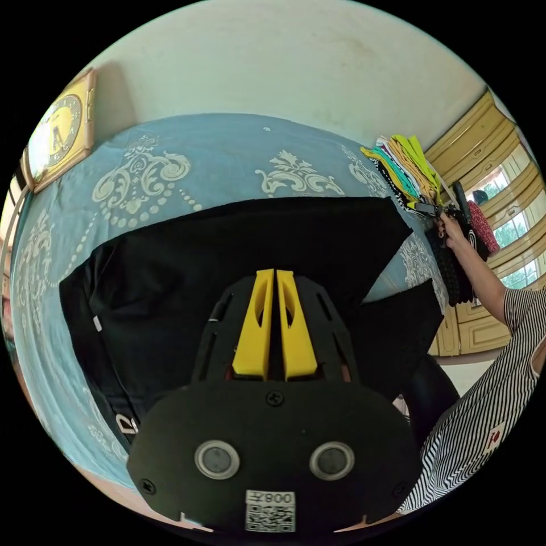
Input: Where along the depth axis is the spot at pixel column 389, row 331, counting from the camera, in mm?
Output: 379
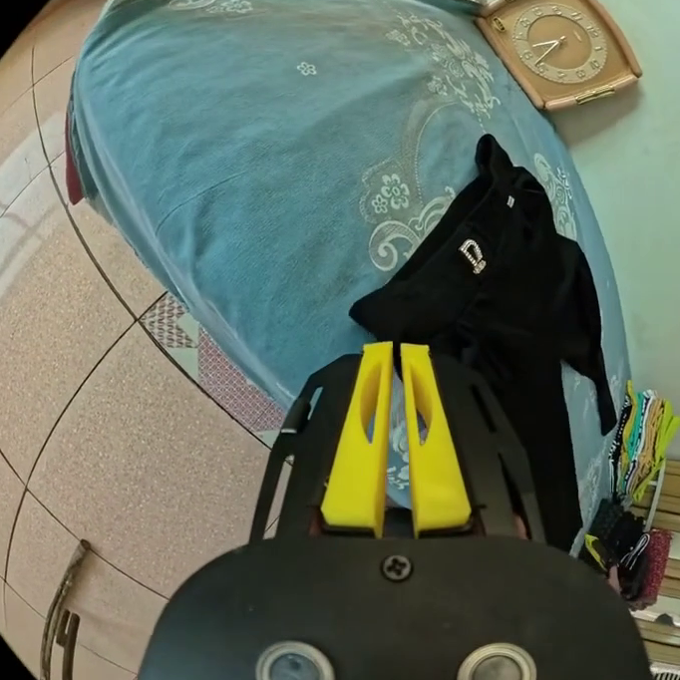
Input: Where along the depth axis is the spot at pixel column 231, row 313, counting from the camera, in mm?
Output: 283
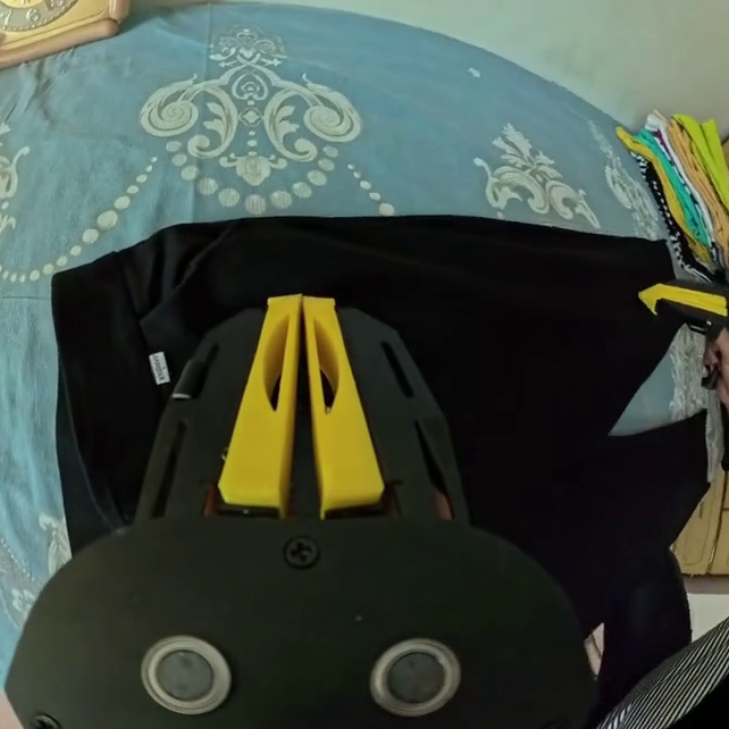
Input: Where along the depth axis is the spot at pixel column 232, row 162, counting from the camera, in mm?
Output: 308
